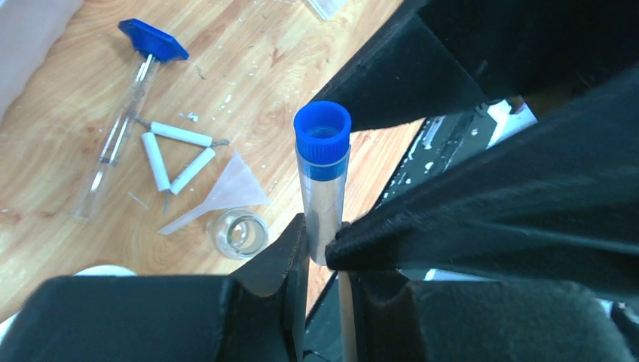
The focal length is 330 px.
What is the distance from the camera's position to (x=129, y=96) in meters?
0.291

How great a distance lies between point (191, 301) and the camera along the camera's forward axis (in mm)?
32

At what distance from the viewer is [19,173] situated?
258 mm

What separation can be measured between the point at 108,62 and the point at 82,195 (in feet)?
0.398

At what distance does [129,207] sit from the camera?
0.956 ft

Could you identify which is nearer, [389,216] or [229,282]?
[229,282]

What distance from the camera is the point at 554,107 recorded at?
0.344 ft

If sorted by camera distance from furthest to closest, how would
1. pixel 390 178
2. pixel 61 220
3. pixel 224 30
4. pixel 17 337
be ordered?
pixel 390 178
pixel 224 30
pixel 61 220
pixel 17 337

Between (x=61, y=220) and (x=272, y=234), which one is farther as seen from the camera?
(x=272, y=234)

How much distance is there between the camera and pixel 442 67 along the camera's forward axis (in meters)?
0.099

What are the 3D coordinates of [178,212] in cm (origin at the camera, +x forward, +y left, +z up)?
(30.9, 14.0, -2.7)

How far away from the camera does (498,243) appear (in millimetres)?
80

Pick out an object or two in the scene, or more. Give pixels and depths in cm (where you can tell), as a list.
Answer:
- clear funnel (227,189)
- small clear cup (236,233)
- thin clear blue-tipped rod (124,121)
- white triangle (177,154): 31.1 cm
- clear blue-capped tube (322,161)

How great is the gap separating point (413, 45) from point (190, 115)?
27.8cm

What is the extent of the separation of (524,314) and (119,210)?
32.7 centimetres

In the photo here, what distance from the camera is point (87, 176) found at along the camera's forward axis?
0.278 metres

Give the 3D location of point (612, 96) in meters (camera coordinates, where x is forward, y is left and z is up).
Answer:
(0.049, -0.044, 0.013)

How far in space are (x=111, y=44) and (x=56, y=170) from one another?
121 millimetres
